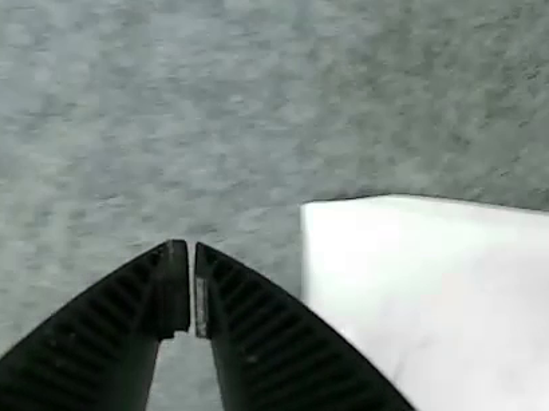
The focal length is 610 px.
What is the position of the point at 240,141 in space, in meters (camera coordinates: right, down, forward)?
(-0.012, -0.022, 0.210)

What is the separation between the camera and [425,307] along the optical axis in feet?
0.797

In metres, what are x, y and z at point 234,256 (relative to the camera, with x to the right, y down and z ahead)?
(-0.015, 0.019, 0.226)

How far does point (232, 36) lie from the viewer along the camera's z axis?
19.7cm

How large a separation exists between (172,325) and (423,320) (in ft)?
0.484

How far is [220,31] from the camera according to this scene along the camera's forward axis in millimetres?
196

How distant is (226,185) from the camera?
215mm

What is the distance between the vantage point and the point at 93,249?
0.713ft

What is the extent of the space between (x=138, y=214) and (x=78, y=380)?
12.9 centimetres

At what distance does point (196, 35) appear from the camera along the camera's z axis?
19.5 cm

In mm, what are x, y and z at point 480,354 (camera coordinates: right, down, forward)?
(79, 57, 253)

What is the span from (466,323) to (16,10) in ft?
0.653

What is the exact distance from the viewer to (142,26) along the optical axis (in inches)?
7.57

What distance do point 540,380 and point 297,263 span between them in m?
0.112

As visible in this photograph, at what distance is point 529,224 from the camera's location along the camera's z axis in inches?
9.32

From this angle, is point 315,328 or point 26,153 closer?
point 315,328

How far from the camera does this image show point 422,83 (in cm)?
21.2

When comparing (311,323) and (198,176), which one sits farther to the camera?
(198,176)

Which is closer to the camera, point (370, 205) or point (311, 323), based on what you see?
point (311, 323)

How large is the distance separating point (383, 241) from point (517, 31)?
0.085 m

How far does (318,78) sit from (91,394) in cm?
14.4
